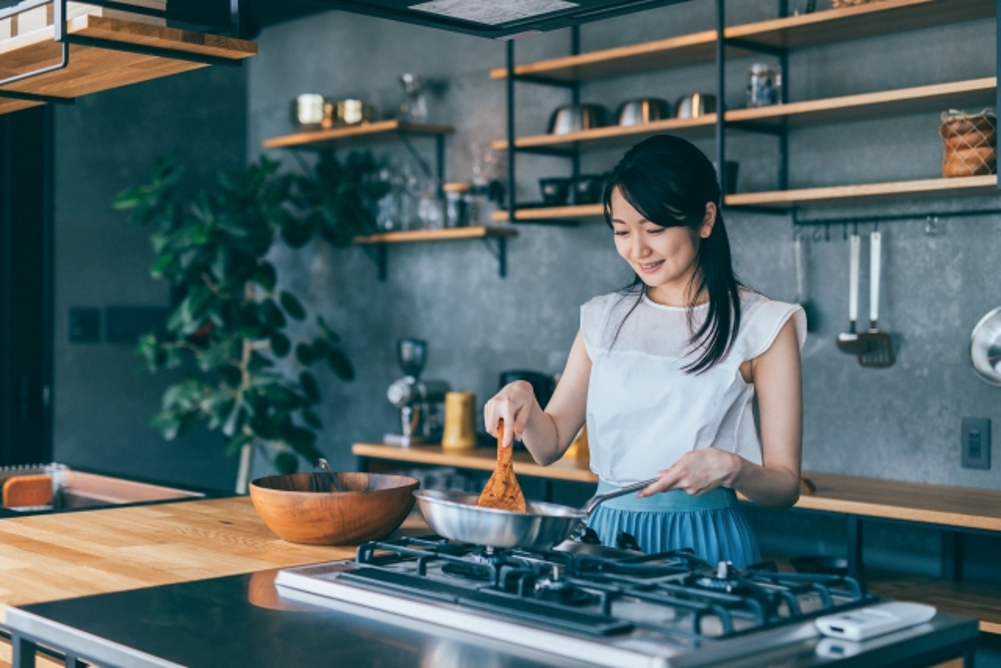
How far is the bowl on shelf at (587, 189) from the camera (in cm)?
415.2
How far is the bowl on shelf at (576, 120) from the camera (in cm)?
420.3
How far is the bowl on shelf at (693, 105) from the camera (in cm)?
384.0
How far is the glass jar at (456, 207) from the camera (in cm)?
472.7
